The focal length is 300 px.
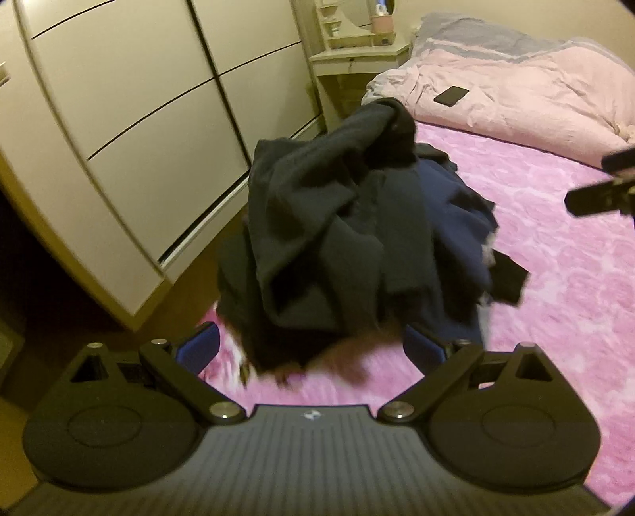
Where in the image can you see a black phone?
(450, 95)

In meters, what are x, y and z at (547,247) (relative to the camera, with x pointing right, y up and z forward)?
(0.471, 0.016, 0.464)

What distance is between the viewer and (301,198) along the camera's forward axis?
0.279 metres

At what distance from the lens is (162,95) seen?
1075 millimetres

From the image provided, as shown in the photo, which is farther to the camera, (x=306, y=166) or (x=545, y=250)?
(x=545, y=250)

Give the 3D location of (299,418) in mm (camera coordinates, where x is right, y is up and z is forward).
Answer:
(-3, -36, 59)

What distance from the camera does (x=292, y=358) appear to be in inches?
14.42

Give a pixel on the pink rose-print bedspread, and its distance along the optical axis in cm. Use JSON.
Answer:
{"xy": [555, 286], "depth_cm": 41.1}

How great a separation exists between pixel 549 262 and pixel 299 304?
1.620 feet

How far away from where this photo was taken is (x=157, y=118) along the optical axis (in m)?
1.105

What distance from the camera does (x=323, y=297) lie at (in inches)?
11.64

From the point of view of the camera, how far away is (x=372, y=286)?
266mm

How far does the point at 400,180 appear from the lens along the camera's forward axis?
1.113 feet

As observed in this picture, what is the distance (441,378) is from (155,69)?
1461 millimetres

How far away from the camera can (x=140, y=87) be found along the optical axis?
0.975 m

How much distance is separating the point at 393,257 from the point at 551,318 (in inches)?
13.17

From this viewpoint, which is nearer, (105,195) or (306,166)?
(306,166)

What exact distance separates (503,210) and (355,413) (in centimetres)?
62.3

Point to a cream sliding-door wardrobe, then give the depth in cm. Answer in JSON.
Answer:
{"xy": [138, 131], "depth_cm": 105.2}

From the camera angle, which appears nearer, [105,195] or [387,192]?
[387,192]

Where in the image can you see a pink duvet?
[516,99]
